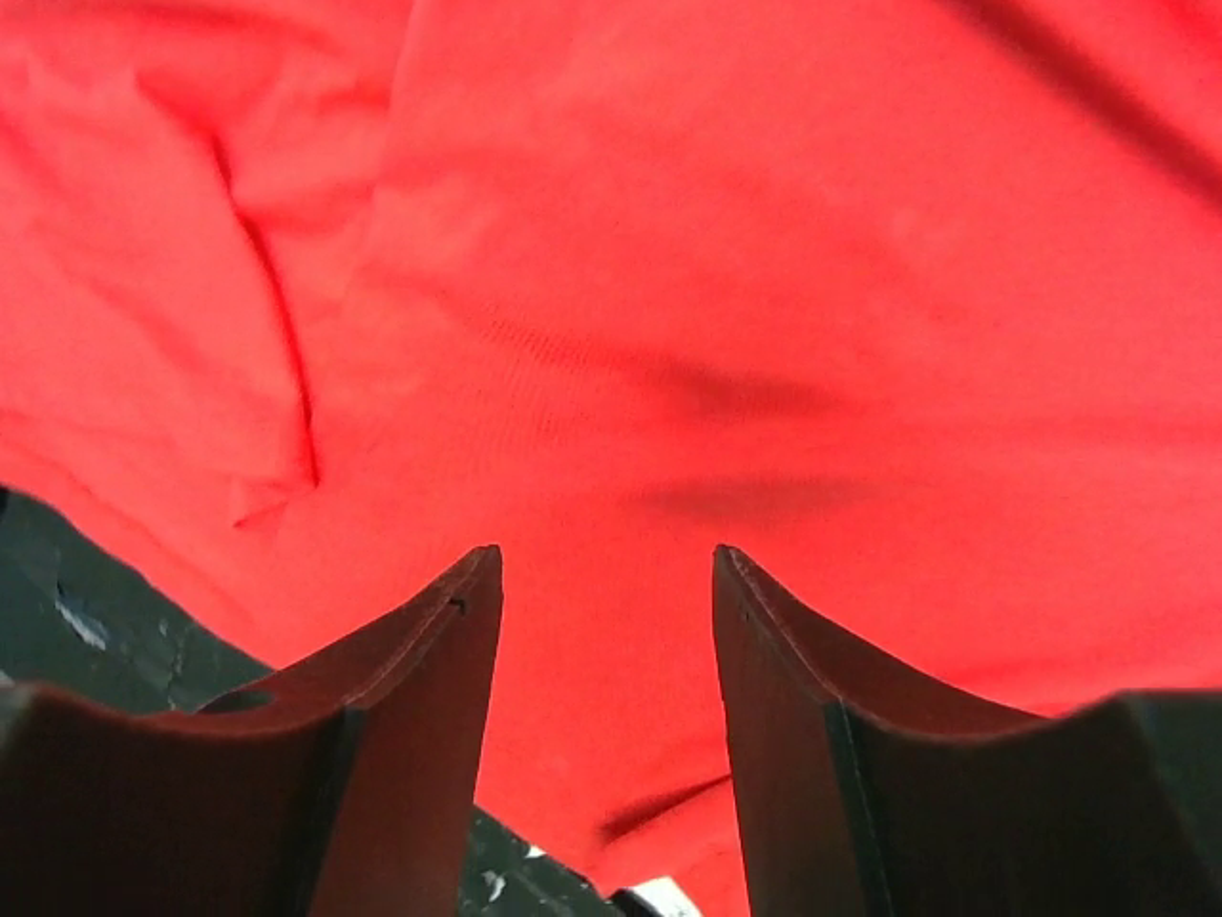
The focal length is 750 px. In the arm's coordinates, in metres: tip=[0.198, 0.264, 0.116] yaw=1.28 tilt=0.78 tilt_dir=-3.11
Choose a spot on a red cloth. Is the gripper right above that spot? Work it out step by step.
Red cloth: pixel (604, 287)
Spot straight below the gripper: (697, 486)
Error right in the image ≈ -0.030 m
Error up in the image ≈ 0.062 m
Image right, in the arm's axes = (cos(yaw), sin(yaw)) = (cos(1.28), sin(1.28)) = (0.287, 0.958)
Image up, in the arm's axes = (-sin(yaw), cos(yaw)) = (-0.958, 0.287)
Move = error right * image right + error up * image up = -0.030 * (0.287, 0.958) + 0.062 * (-0.958, 0.287) = (-0.068, -0.011) m
Target = tip + move = (0.198, 0.264) + (-0.068, -0.011) = (0.130, 0.253) m
Length of the move = sqrt((-0.068)^2 + (-0.011)^2) = 0.069 m
Lined up (within 0.02 m)? 0.069 >= 0.02, so no
